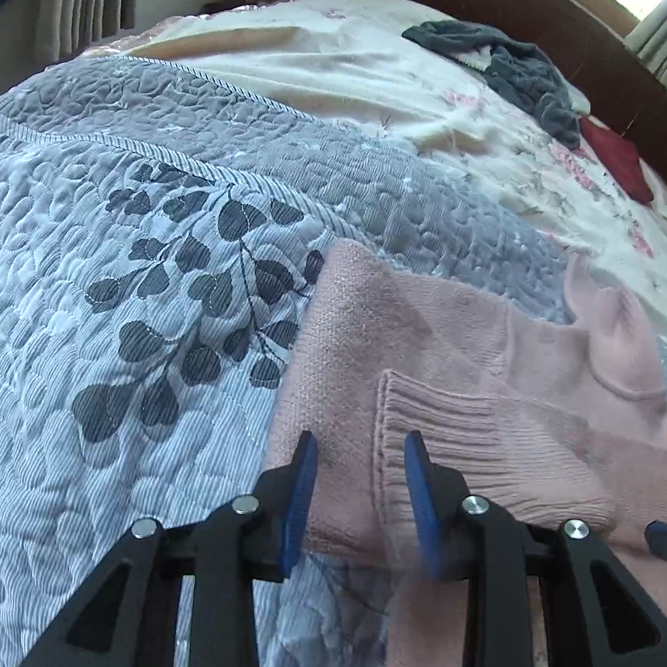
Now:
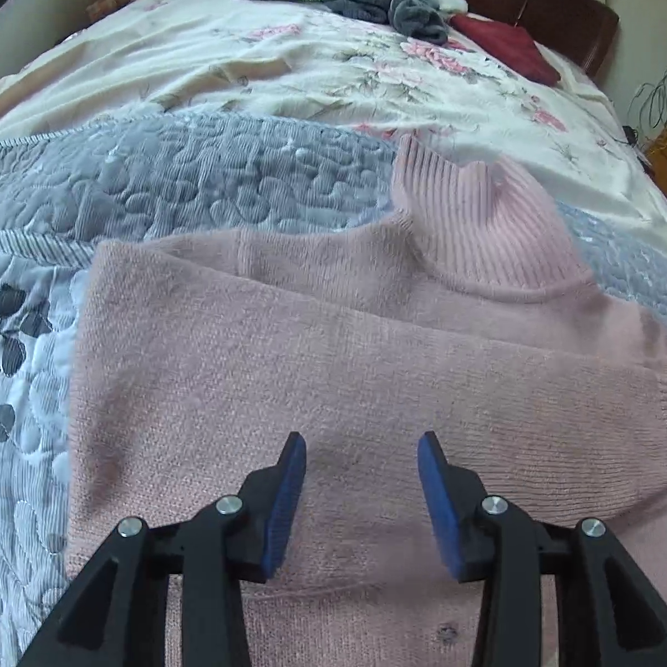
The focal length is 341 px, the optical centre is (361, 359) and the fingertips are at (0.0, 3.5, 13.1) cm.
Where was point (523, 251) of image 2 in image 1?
[629, 362]
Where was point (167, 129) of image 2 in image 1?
[440, 182]
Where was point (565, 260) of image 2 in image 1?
[653, 376]
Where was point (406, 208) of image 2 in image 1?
[581, 316]
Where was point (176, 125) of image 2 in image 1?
[444, 181]
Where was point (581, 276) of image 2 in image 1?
[659, 389]
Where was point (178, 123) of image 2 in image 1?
[445, 180]
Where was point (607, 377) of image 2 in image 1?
[659, 461]
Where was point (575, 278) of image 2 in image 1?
[656, 389]
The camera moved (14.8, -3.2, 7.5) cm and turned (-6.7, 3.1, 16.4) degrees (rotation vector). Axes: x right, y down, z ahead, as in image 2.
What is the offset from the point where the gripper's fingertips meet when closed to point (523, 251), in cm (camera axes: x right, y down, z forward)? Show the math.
Same point in image 1: (629, 362)
Lens distortion: too large to triangulate
Depth by eye ~ 22.9 cm
Right of the camera ~ 12.2 cm
Down from the camera ~ -8.2 cm
Offset = (right, down, depth) - fingertips = (12.2, -8.2, 22.9) - (0.0, 3.5, 13.1) = (12.2, -11.7, 9.8) cm
If I closed now, would that point be between the fingertips? no
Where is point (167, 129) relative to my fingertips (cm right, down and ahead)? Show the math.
Same point in image 1: (440, 182)
Lens distortion: too large to triangulate
Depth by eye ~ 18.0 cm
Right of the camera ~ -14.6 cm
Down from the camera ~ -17.2 cm
Offset = (right, down, depth) - fingertips = (-14.6, -17.2, 18.0) - (0.0, 3.5, 13.1) = (-14.6, -20.7, 4.9) cm
If I closed now, would that point be between the fingertips? no
